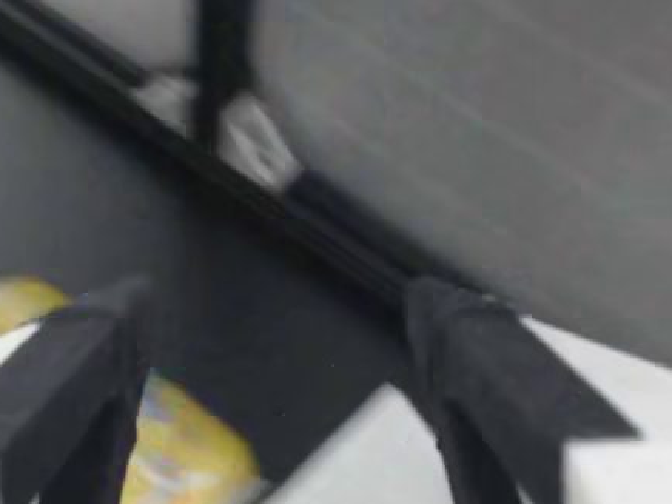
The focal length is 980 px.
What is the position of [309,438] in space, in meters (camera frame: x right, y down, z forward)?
(-0.011, 0.079, 0.413)

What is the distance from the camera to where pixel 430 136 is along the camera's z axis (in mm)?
422

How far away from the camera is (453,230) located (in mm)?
453

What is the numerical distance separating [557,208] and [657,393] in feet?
1.10

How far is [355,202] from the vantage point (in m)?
0.48

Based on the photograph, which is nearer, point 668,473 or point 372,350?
point 668,473

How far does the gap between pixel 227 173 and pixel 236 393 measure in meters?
0.12

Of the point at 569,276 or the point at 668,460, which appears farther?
the point at 569,276

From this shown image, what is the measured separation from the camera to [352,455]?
41.0 cm

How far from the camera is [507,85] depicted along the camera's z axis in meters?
0.38

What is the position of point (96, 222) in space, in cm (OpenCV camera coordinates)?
(-11.3, -1.4, 46.0)

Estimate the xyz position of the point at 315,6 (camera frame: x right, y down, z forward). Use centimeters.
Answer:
(-0.9, -10.1, 41.3)

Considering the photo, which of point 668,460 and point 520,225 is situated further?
point 520,225

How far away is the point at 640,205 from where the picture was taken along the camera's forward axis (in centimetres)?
37.8

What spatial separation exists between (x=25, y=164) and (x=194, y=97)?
0.300ft

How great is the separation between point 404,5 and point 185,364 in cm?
17.4

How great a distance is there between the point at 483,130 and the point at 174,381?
0.17 m

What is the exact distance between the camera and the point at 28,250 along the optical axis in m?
0.44

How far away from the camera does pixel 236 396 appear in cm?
41.8

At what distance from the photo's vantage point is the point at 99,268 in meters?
0.44

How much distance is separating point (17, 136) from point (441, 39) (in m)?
0.23
